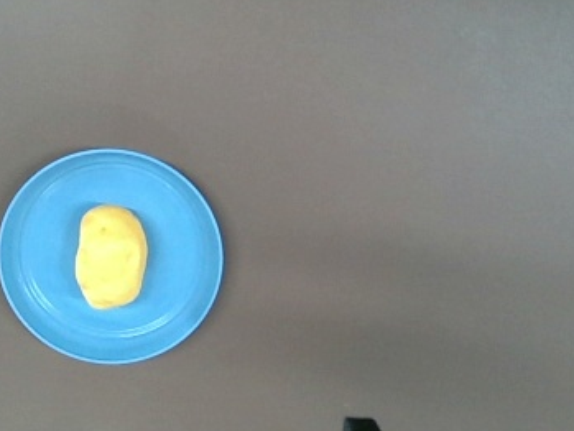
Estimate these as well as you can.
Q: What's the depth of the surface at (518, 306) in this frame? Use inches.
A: 25 in
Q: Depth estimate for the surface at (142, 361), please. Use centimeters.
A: 60 cm
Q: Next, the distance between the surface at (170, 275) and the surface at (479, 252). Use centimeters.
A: 29 cm
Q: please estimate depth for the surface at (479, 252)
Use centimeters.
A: 63 cm
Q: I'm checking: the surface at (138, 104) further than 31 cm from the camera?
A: yes
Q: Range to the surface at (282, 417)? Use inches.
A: 25 in
